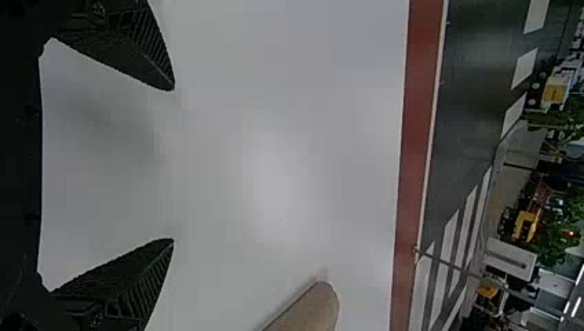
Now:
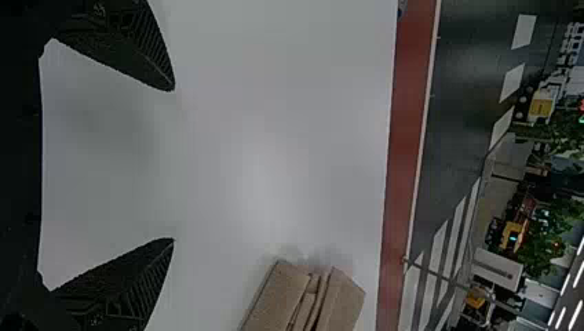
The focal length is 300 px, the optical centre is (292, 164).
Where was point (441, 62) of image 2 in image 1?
[450, 49]
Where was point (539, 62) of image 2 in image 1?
[552, 47]
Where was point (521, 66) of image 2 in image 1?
[533, 51]
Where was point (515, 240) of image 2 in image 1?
[528, 229]
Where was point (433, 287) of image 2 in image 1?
[444, 277]
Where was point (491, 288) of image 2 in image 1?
[503, 279]
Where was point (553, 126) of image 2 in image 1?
[567, 112]
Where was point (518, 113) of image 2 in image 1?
[531, 100]
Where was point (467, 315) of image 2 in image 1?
[480, 305]
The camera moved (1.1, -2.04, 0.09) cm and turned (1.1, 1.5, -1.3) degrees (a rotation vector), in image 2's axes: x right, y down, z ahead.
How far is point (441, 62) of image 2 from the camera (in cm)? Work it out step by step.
Same point in image 1: (450, 49)
Lens distortion: small
With the camera's turn undone = (450, 49) rotated by (-1.1, -1.5, 1.3) degrees = (441, 60)
Parallax in y = 60 − 62 = -2 px, too small to triangulate
Depth by eye ≈ 285.2 cm
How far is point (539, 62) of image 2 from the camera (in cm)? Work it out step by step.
Same point in image 1: (552, 47)
Lens distortion: small
With the camera's turn undone = (552, 47) rotated by (-1.1, -1.5, 1.3) degrees = (539, 62)
Parallax in x = 539 − 539 = 0 px, too small to triangulate
Depth by eye ≈ 763.1 cm
